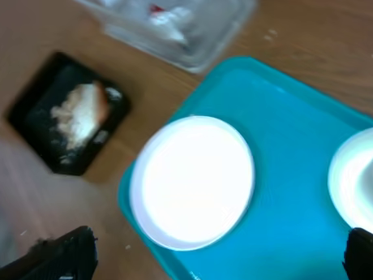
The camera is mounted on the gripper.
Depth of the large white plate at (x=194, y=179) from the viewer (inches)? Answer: About 14.7in.
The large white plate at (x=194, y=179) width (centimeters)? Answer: About 18.6cm.
